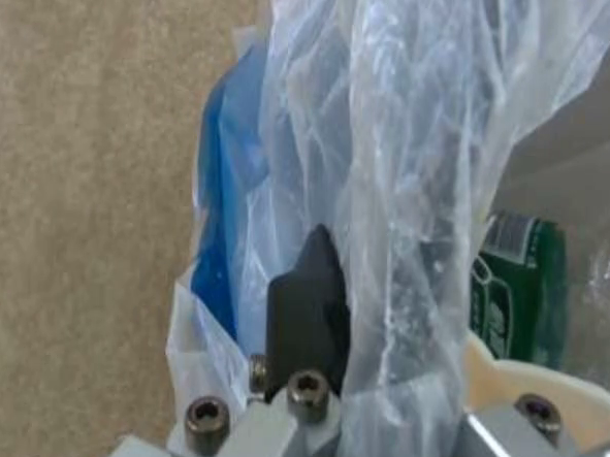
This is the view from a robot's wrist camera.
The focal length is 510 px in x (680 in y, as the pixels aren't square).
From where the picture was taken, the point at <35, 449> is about 12.8 in away.
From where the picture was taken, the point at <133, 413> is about 13.6 in away.
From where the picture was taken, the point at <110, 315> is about 14.5 in away.
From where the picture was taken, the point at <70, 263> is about 14.8 in away.
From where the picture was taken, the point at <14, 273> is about 14.4 in away.
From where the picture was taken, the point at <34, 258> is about 14.7 in away.
